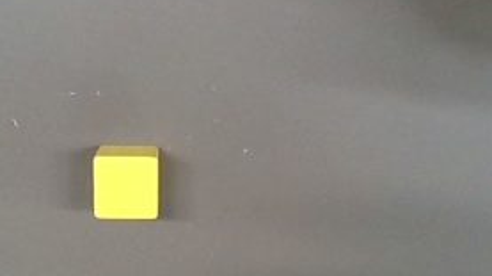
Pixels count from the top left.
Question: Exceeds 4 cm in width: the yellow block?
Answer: yes

